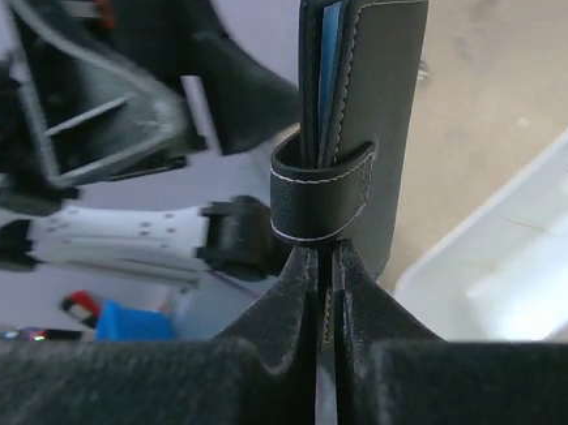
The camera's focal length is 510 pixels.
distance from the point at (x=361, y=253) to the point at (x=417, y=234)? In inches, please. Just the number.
14.6

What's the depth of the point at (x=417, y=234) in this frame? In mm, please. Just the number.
516

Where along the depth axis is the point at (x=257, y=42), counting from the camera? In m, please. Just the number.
0.774

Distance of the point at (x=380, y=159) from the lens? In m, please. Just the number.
0.154

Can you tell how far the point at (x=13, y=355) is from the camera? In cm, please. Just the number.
3.6

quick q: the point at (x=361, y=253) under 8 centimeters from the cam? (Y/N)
N

